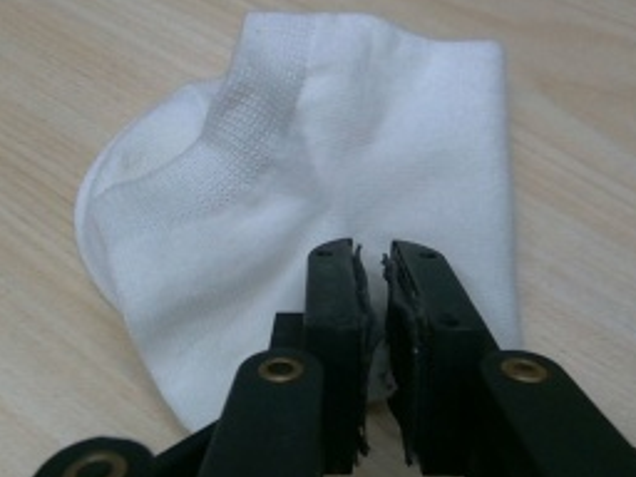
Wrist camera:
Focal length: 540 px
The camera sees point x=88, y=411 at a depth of 10.9 cm.
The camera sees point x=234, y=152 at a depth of 10.6 cm.
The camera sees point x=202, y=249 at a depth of 9.8 cm.
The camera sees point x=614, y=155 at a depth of 13.2 cm.
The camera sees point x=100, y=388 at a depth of 11.0 cm.
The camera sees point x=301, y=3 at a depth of 15.2 cm.
